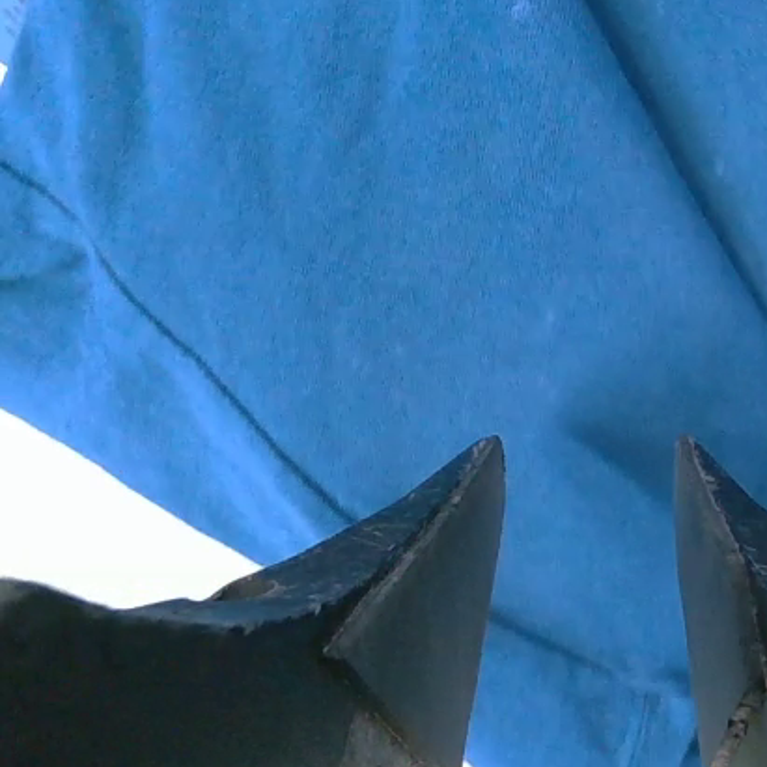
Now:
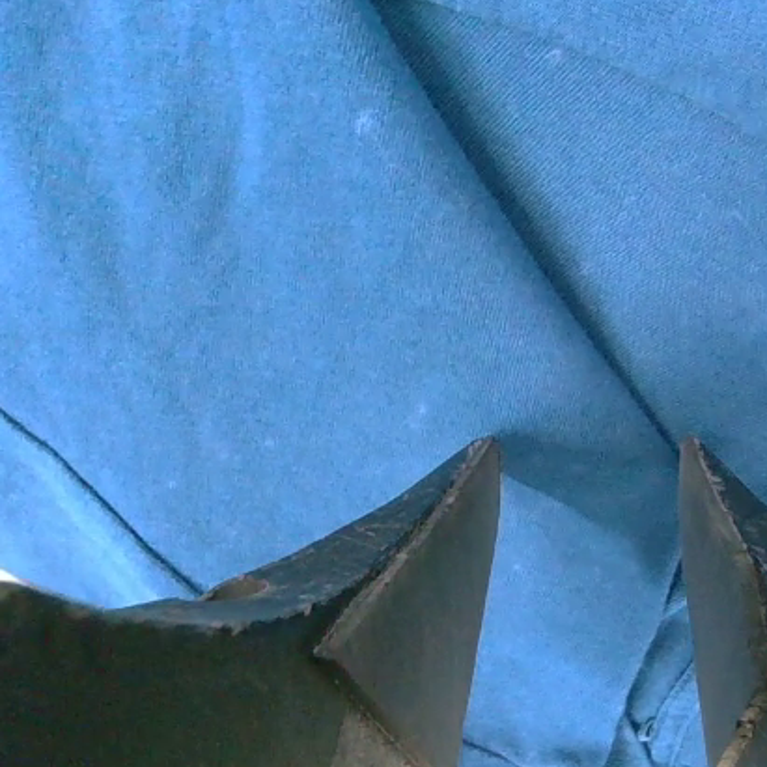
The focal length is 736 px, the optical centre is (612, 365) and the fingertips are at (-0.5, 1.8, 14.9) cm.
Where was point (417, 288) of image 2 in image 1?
[556, 185]
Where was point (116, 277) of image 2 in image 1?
[267, 179]
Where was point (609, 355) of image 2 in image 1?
[737, 257]
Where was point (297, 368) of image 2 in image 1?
[432, 273]
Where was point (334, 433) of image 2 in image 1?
[463, 341]
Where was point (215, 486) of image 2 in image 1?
[346, 393]
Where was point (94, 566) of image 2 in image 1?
[226, 476]
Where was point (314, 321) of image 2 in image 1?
[452, 223]
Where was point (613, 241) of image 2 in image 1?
[750, 138]
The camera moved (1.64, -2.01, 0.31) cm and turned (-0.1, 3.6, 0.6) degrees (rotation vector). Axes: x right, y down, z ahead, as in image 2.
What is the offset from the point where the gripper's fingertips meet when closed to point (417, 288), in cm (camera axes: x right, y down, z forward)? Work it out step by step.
In image 1: (556, 185)
Lens distortion: small
Without the rotation = (556, 185) rotated by (0.1, -3.6, -0.6) degrees = (507, 183)
Shift in y = 183 - 288 = -105 px
Pixels from centre = 183 - 365 = -182 px
Depth = (focal length * move down - pixels from centre * move ahead) / shift = (736 * (-2.01) - (-182) * 0.31) / (-105) = (-1479.36 - (-56.42)) / (-105) = -1422.94 / (-105) = 13.6 cm
Right of the camera = (x - centre x) * depth / focal length = (417 - 612) * 13.6 / 736 = -3.6 cm
Down from the camera = (y - centre y) * depth / focal length = (288 - 365) * 13.6 / 736 = -1.4 cm
Offset = (right, down, depth) - fingertips = (-3.6, -1.4, 13.6) - (-0.5, 1.8, 14.9) = (-3.1, -3.2, -1.3) cm
Between the fingers? no
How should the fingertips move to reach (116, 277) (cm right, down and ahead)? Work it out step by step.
In image 1: (267, 179)
Lens distortion: small
Without the rotation = (267, 179) rotated by (0.1, -3.6, -0.6) degrees = (207, 176)
Shift in y = 176 - 277 = -101 px
Pixels from centre = 176 - 365 = -189 px
Depth = (focal length * move down - pixels from centre * move ahead) / shift = (736 * (-2.01) - (-189) * 0.31) / (-101) = (-1479.36 - (-58.59)) / (-101) = -1420.77 / (-101) = 14.1 cm
Right of the camera = (x - centre x) * depth / focal length = (116 - 612) * 14.1 / 736 = -9.5 cm
Down from the camera = (y - centre y) * depth / focal length = (277 - 365) * 14.1 / 736 = -1.7 cm
Offset = (right, down, depth) - fingertips = (-9.5, -1.7, 14.1) - (-0.5, 1.8, 14.9) = (-9.0, -3.5, -0.8) cm
Between the fingers? no
